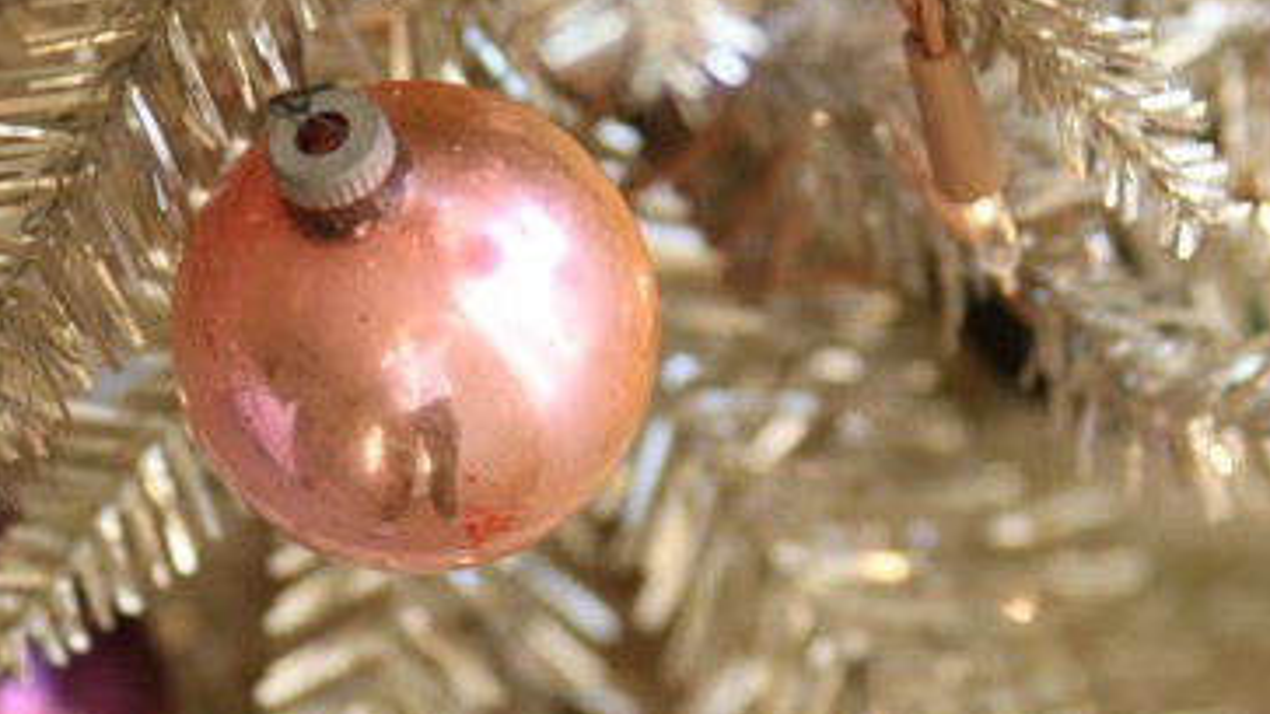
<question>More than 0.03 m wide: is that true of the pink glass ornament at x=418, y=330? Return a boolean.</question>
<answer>true</answer>
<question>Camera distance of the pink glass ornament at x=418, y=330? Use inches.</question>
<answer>16.4 in</answer>
